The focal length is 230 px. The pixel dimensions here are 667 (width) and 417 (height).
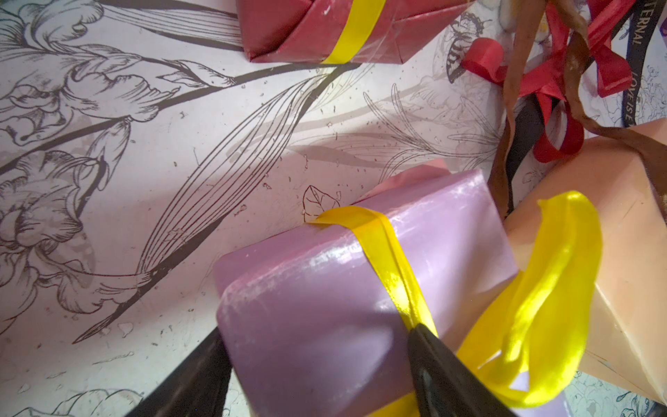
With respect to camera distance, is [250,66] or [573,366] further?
[250,66]

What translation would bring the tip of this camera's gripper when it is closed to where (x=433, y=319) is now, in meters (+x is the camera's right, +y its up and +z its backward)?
(0.046, 0.005, -0.002)

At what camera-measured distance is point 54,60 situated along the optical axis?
0.14 m

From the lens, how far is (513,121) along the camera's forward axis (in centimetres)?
21.3

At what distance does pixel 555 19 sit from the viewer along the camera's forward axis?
0.24 meters

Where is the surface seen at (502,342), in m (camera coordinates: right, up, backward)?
(0.070, -0.050, -0.090)

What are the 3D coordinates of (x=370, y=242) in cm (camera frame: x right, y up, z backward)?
(1.8, -1.3, -8.9)

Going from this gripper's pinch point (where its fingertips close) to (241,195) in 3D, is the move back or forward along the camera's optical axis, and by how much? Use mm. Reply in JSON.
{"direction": "forward", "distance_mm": 61}

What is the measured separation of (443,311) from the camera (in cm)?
9.9

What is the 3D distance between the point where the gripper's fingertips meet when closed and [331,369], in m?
0.01

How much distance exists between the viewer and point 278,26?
0.13m

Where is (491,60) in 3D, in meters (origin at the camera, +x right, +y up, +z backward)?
(0.152, 0.120, -0.208)

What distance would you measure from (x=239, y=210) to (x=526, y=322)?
154mm

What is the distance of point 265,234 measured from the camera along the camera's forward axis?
0.517 feet

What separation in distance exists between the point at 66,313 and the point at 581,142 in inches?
16.22

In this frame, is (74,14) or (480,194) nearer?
(480,194)

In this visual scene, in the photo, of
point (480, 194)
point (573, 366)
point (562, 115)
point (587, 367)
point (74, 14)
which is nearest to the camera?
point (573, 366)

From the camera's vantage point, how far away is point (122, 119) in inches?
5.57

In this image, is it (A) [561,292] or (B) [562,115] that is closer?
(A) [561,292]

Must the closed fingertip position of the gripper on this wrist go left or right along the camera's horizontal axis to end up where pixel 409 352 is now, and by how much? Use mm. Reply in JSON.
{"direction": "right", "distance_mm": 35}

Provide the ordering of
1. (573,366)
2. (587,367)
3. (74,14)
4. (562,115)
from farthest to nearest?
(562,115) → (587,367) → (74,14) → (573,366)

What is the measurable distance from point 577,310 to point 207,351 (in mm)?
131

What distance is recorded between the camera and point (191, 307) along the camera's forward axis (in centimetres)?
14.1

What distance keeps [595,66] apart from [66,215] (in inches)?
20.23

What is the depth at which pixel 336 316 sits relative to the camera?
83 millimetres

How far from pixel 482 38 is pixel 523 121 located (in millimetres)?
83

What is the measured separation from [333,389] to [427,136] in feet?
0.62
